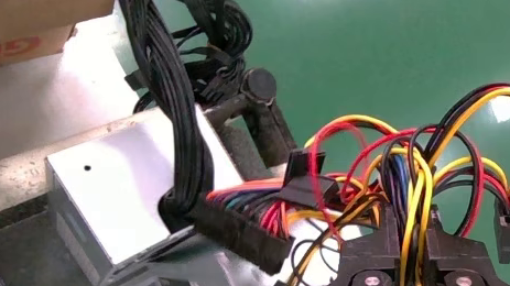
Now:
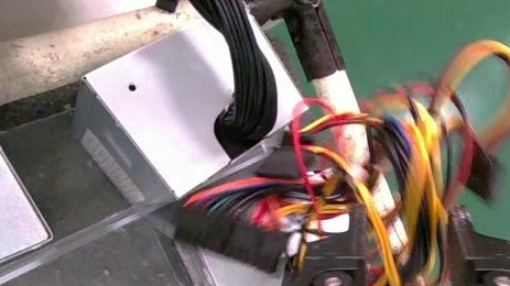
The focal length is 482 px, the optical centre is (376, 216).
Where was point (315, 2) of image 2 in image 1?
[268, 101]
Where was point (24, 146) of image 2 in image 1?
[7, 246]
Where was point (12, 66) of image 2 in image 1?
out of view
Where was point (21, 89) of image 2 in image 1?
[4, 202]
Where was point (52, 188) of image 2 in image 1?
[33, 282]
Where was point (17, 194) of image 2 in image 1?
out of view
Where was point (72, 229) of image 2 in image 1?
out of view
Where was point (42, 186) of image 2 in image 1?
[24, 281]
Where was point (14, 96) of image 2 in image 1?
out of view
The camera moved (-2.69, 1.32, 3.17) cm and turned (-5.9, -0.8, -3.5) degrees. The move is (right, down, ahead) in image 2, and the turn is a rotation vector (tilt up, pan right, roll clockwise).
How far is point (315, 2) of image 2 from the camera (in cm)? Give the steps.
Match in image 1: (268, 101)
Lens distortion: small
With the camera's turn undone = (268, 101) rotated by (5.9, 0.8, 3.5) degrees = (281, 41)
Shift in y = 41 - 2 = 39 px
Pixels from centre = 41 - 216 = -175 px
Depth = (focal length · move down - pixels from centre · move ahead) / shift = (482 · 1.32 - (-175) · 3.17) / 39 = (636.24 - (-554.75)) / 39 = 1190.99 / 39 = 30.5 cm
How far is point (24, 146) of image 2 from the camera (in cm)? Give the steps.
Match in image 1: (7, 246)
Lens distortion: too large to triangulate
Estimated depth ≈ 26.4 cm
